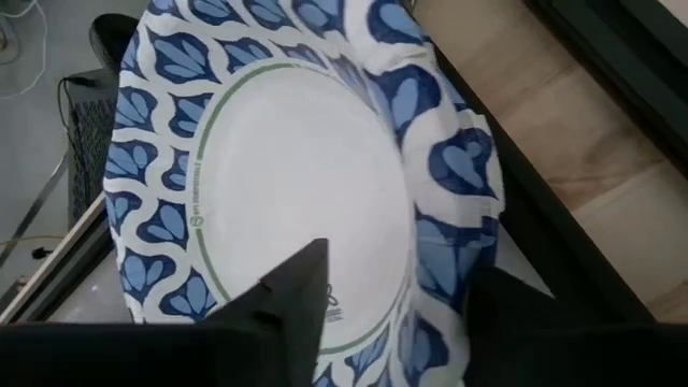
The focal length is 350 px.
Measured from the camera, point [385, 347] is 13.1 centimeters away.
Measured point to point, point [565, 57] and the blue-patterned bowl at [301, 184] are 11.9 centimeters apart.
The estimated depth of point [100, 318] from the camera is 26.3 centimeters.
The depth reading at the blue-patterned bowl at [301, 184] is 16.5 centimeters.
